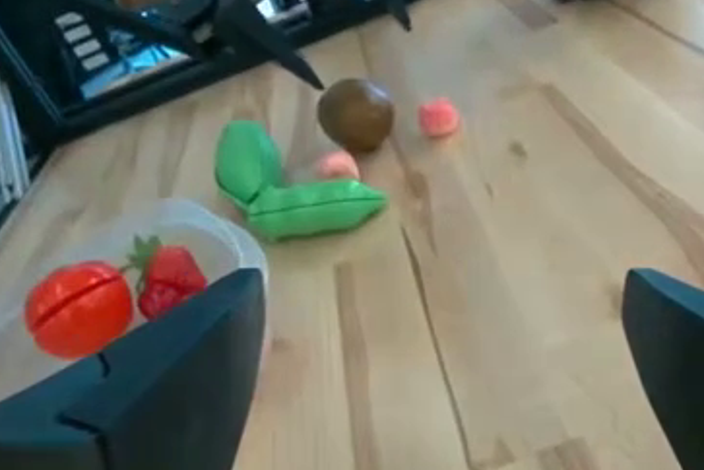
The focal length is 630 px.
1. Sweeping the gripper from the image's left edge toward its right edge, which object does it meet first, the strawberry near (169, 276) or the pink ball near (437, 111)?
the strawberry
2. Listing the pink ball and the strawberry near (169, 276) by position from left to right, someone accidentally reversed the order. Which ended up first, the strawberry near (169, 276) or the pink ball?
the pink ball
